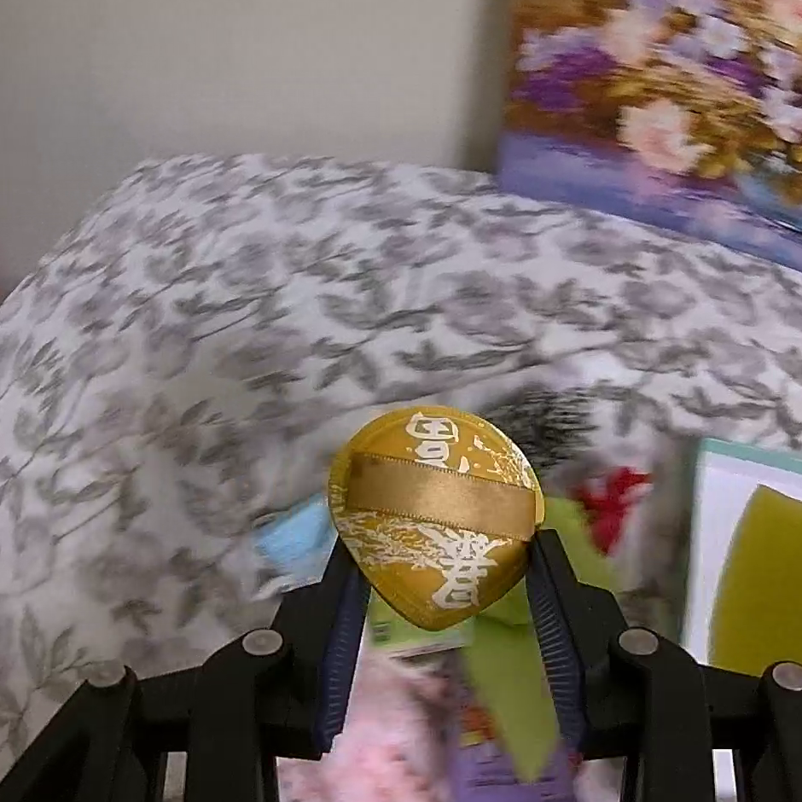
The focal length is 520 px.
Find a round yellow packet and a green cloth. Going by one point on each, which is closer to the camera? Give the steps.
Round yellow packet: pixel (433, 500), depth ≈ 11.2 cm
Green cloth: pixel (504, 665), depth ≈ 21.5 cm
Compare the depths: 11.2 < 21.5
Closer to the camera: round yellow packet
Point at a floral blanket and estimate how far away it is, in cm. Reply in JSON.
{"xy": [177, 373], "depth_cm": 37.4}
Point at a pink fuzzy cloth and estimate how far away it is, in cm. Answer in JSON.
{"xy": [367, 793], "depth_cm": 19.8}
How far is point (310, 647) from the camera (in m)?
0.081
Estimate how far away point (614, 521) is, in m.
0.288
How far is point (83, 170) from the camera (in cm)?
66.7
